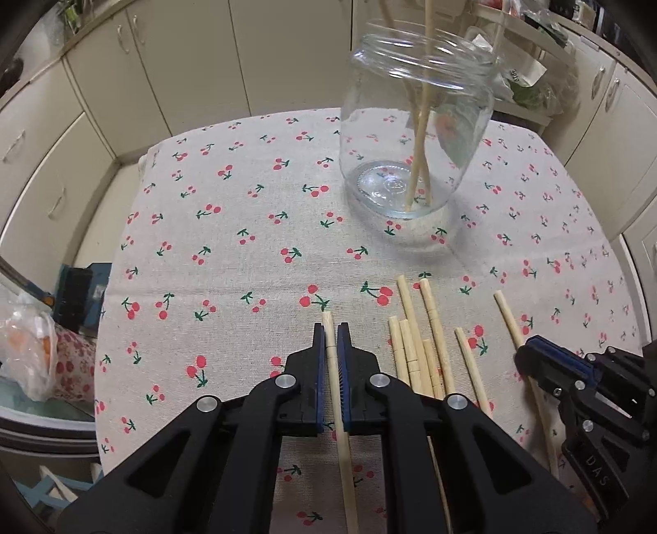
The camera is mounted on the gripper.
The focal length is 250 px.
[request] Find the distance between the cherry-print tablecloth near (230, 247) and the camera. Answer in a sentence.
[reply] I'd estimate 0.157 m.
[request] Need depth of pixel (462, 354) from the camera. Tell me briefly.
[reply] 0.124 m from the camera.
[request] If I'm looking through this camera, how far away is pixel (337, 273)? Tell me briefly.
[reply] Depth: 0.149 m.
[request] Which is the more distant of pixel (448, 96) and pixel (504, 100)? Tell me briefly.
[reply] Pixel (504, 100), by depth.
